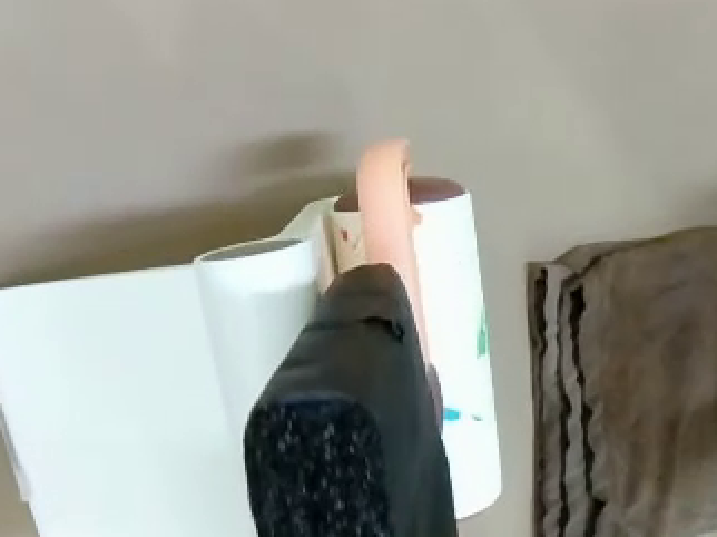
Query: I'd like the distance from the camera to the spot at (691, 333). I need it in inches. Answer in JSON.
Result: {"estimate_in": 15.3}
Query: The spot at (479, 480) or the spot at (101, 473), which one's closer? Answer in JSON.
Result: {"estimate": "spot at (101, 473)"}
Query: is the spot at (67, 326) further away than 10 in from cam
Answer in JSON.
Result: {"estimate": false}
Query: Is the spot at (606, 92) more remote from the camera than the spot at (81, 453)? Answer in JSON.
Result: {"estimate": true}
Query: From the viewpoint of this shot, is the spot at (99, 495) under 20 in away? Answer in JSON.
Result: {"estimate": true}
